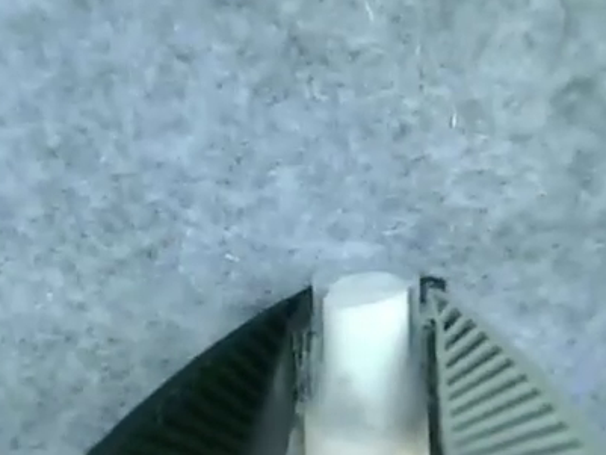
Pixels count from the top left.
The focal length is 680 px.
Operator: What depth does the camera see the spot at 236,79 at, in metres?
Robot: 0.109 metres
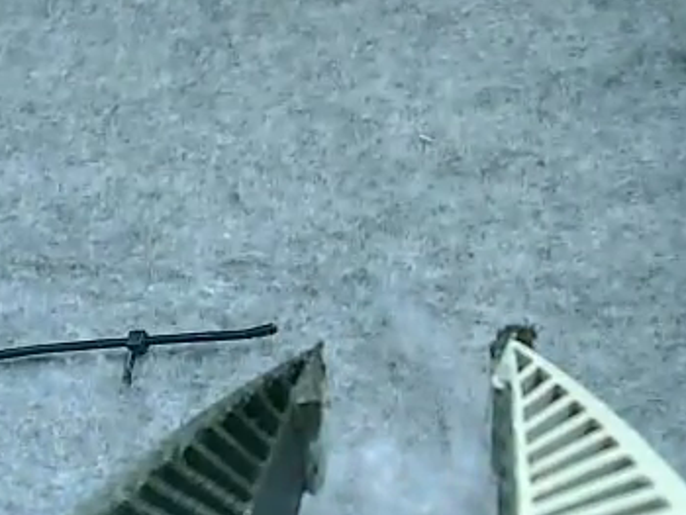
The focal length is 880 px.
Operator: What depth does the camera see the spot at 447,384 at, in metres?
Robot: 0.201 metres
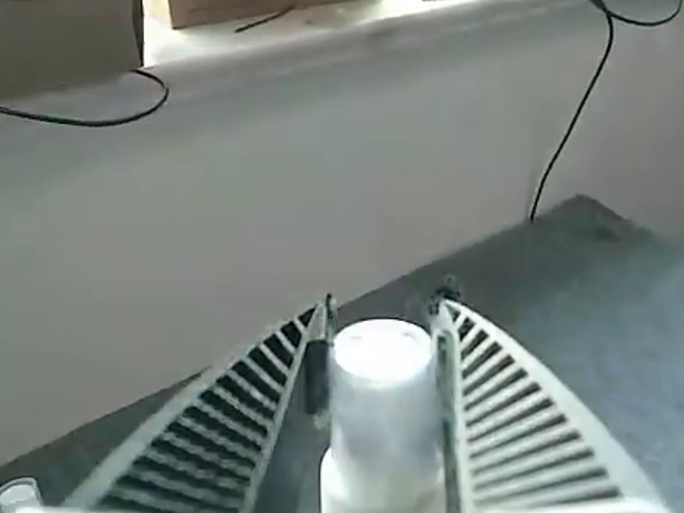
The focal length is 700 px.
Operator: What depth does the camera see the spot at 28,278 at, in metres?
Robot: 0.454 metres
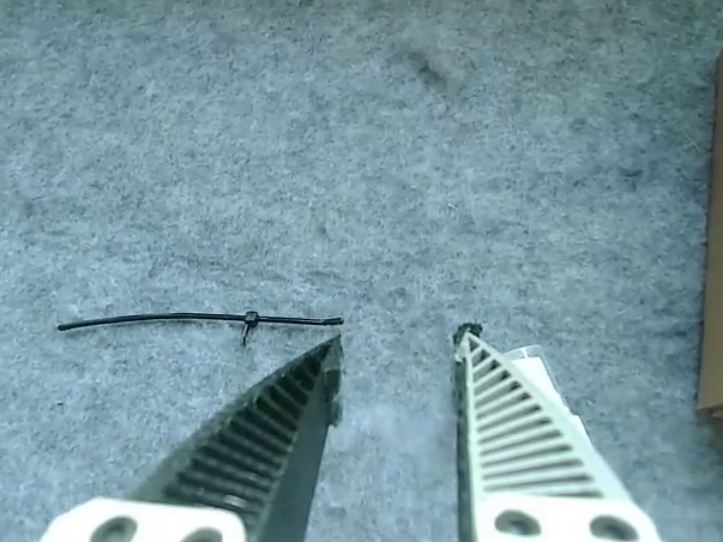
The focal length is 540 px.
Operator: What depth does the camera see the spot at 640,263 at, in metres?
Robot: 0.197 metres
